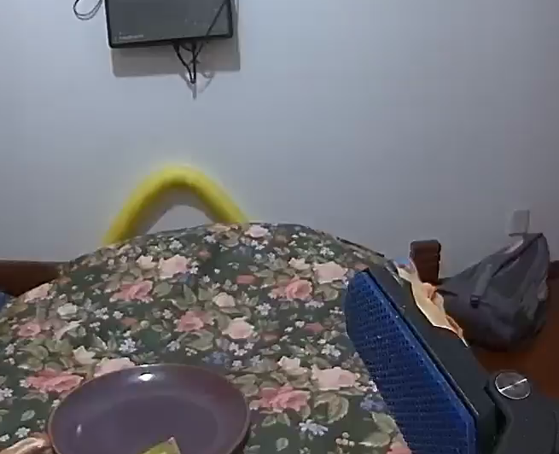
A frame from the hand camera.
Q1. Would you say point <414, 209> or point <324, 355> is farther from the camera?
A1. Point <414, 209>

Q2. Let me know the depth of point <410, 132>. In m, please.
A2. Roughly 1.73 metres

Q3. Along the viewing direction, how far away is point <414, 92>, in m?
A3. Roughly 1.69 metres

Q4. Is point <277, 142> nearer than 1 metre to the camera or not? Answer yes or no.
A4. No

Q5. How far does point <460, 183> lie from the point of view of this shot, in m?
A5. Roughly 1.81 metres

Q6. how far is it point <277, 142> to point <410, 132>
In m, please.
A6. Roughly 0.45 metres

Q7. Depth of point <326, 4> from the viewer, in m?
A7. Roughly 1.58 metres

